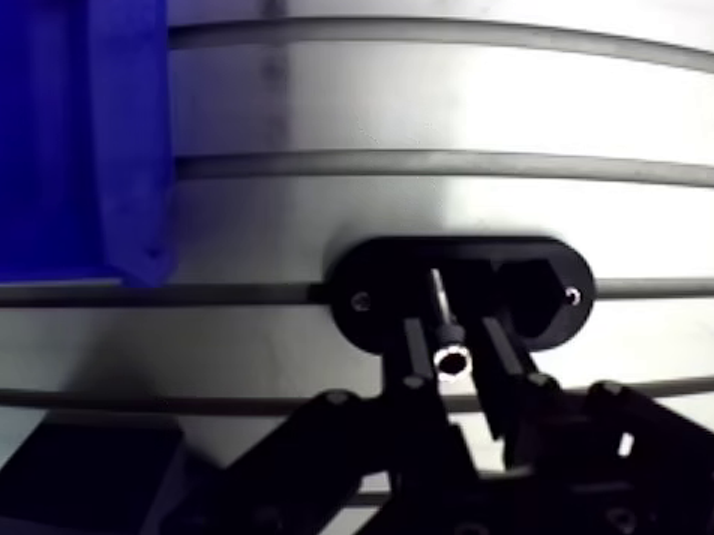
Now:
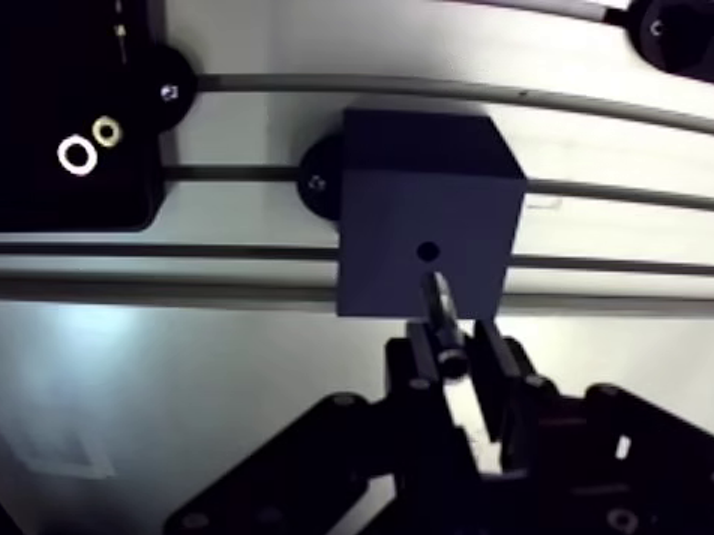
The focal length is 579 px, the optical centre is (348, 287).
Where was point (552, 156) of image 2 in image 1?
hidden
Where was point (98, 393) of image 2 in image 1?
out of view
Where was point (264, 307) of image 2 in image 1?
out of view
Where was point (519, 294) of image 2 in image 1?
out of view
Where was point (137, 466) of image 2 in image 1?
out of view
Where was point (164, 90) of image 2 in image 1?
out of view
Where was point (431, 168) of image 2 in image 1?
[48, 514]
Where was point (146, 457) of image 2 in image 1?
out of view
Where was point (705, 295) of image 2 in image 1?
out of view
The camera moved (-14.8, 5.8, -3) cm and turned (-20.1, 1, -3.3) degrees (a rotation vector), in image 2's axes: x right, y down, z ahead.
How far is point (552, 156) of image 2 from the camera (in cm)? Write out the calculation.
In image 1: hidden, so can't triangulate
Depth: about 28.8 cm
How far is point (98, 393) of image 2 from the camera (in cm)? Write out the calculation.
In image 1: out of view, so can't triangulate
Depth: about 38.3 cm
